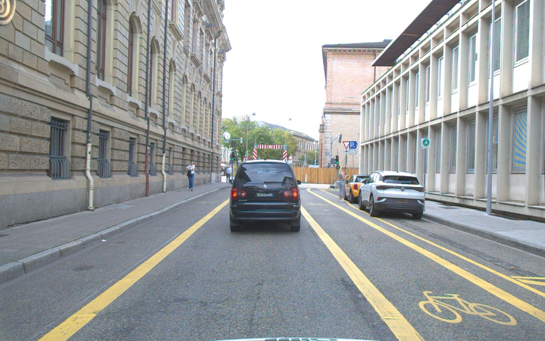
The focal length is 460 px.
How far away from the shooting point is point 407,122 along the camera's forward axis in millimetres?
30397

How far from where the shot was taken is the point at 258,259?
7.75 meters

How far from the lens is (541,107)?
1508 centimetres

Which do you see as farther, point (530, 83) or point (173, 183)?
point (173, 183)

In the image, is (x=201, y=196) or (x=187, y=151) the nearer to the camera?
(x=201, y=196)

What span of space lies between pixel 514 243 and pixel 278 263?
21.8ft

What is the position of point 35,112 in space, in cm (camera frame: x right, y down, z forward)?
(-581, -126, 1102)

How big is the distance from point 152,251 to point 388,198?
31.5 feet

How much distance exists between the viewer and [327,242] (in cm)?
982

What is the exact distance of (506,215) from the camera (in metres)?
16.3

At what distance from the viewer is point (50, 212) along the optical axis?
11.8 m

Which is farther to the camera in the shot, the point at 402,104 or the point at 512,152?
the point at 402,104

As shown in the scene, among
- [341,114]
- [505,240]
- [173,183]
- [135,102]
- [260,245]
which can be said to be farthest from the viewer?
[341,114]

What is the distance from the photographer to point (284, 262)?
24.7 ft

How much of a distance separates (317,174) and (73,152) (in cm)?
4699

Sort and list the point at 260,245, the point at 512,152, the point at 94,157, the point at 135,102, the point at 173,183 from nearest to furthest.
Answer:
the point at 260,245 < the point at 94,157 < the point at 512,152 < the point at 135,102 < the point at 173,183

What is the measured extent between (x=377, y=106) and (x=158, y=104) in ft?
67.5

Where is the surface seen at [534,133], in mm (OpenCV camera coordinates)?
(8493, -1058, 15110)

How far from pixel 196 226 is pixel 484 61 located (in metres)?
13.9

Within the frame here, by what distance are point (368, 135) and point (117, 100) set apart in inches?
1137

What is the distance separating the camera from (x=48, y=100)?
38.4 ft

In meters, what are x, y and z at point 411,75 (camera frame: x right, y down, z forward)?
(8.44, -5.52, 28.79)

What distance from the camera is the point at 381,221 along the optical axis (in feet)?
48.7
